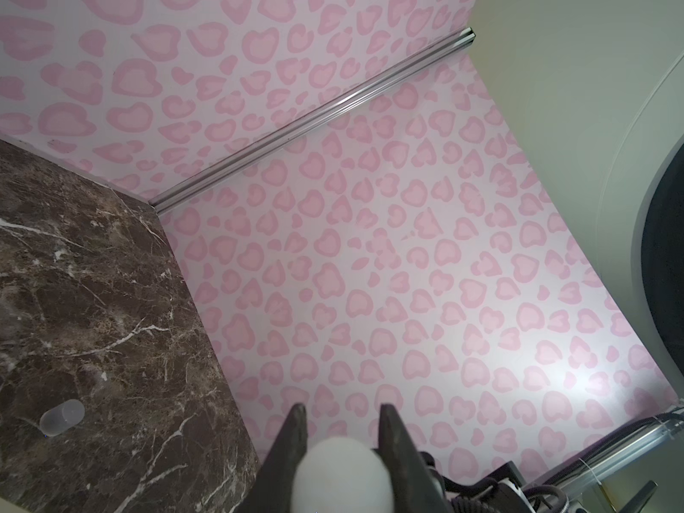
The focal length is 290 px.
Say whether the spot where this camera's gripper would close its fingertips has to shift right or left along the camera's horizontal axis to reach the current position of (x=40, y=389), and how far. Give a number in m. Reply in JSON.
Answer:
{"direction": "left", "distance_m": 0.321}

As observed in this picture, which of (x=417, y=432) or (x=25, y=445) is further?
(x=417, y=432)

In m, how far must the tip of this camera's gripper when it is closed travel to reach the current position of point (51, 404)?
0.393

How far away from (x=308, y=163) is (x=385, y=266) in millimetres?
334

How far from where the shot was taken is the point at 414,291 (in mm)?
751

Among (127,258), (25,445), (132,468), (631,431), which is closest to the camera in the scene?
(25,445)

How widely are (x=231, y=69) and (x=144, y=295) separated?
0.427m

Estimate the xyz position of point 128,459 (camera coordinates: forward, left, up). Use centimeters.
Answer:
(36.1, 26.9, -24.0)

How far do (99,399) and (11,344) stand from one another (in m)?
0.111

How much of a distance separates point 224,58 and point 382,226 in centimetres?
48.1

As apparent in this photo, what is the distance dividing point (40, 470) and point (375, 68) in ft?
2.928

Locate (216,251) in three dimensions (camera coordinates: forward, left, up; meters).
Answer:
(0.760, 0.331, 0.012)

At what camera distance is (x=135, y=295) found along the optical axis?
1.661 feet

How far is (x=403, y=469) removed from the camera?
0.065m

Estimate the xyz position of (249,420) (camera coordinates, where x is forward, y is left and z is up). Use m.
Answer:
(0.712, 0.228, -0.379)

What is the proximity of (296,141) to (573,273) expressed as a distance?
2.654 feet

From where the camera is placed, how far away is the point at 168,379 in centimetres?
49.1

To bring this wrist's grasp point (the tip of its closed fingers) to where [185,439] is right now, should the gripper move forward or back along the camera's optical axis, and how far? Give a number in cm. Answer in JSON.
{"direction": "forward", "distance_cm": 36.9}

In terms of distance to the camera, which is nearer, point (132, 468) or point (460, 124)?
point (132, 468)

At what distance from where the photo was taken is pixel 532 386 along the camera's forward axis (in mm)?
718

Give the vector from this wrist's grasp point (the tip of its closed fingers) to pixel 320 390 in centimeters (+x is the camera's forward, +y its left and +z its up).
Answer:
(62.8, 5.2, -26.4)

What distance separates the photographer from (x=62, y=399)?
32.1 centimetres

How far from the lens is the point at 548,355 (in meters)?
0.728

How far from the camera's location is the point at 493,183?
0.780 m

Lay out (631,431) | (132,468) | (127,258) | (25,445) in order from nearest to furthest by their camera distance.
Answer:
(25,445), (132,468), (127,258), (631,431)

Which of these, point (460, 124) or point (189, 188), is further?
point (460, 124)

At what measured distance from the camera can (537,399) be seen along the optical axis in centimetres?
71.4
